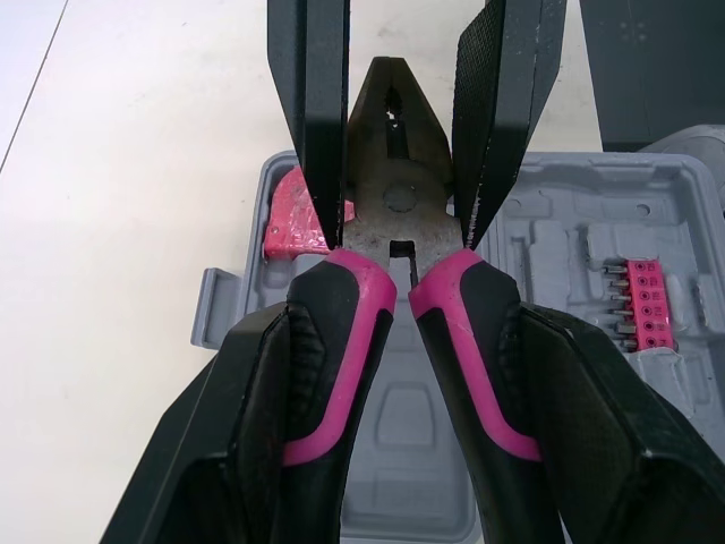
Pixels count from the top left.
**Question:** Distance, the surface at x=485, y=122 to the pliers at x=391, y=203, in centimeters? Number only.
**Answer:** 2.6

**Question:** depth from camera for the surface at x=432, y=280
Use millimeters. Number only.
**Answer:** 87

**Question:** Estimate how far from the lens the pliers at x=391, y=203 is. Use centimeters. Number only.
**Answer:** 9.8

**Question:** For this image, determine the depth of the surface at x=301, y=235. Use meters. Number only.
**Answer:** 0.237

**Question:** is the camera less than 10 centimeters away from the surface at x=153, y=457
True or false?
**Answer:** true

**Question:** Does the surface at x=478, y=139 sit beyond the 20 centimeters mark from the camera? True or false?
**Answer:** false

